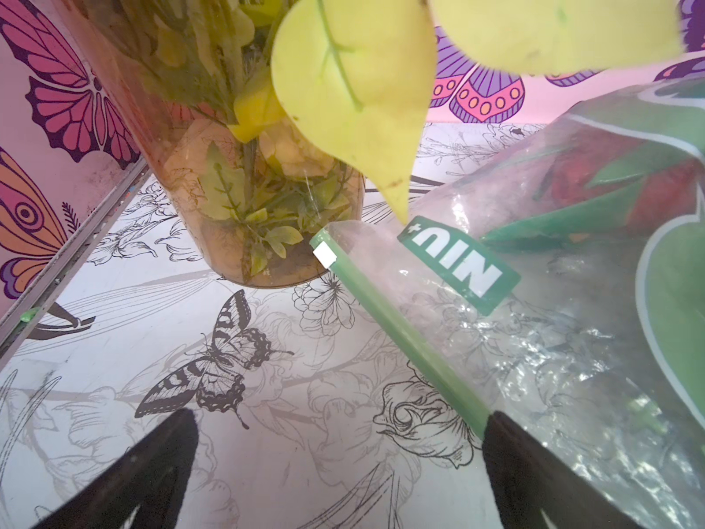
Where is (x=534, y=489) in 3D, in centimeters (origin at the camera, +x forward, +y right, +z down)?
(7.5, 4.4, 5.1)

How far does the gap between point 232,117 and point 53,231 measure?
0.985 feet

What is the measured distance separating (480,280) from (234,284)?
0.556ft

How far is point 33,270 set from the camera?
10.64 inches

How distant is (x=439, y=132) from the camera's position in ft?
1.205

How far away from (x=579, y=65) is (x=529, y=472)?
8.6 cm

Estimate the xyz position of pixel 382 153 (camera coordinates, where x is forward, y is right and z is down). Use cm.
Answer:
(8.4, 0.8, -3.0)

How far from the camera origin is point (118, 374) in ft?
0.588

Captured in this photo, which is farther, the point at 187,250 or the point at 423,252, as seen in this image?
the point at 187,250

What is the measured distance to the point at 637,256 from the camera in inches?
5.93

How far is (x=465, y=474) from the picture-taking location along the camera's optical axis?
0.152m

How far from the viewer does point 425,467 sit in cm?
15.4

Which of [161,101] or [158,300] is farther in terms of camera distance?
[158,300]

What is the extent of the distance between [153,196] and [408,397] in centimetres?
28.9

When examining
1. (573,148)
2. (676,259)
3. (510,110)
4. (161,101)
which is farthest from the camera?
(510,110)

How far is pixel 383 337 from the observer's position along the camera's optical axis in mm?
196

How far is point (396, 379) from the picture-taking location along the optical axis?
180mm
